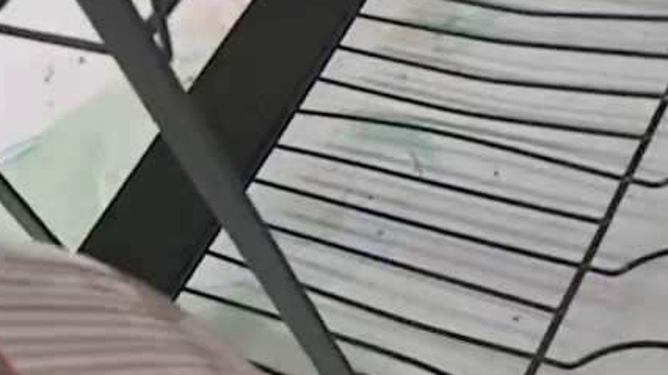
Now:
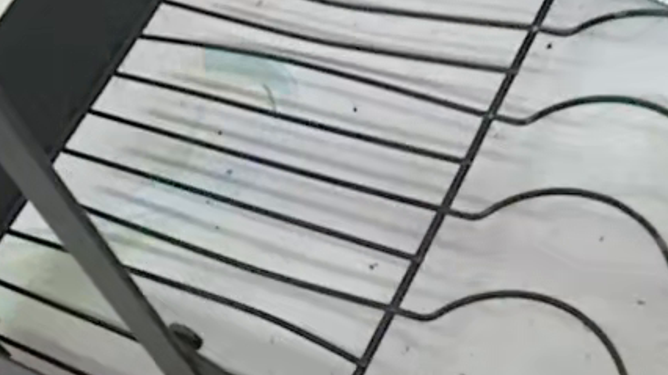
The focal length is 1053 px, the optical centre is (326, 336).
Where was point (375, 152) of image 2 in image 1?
[517, 214]
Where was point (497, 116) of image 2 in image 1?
[633, 179]
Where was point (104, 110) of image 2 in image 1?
[266, 179]
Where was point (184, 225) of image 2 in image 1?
[340, 281]
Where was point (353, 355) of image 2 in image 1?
out of view
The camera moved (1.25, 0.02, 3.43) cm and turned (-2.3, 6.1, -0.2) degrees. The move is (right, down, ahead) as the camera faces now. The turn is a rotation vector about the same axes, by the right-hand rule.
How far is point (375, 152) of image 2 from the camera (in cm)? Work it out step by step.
In image 1: (517, 214)
Lens distortion: small, but non-square pixels can throw off triangulation
Estimated depth ≈ 36.2 cm
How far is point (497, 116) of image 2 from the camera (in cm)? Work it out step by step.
In image 1: (633, 179)
Lens distortion: small, but non-square pixels can throw off triangulation
Estimated depth ≈ 33.2 cm
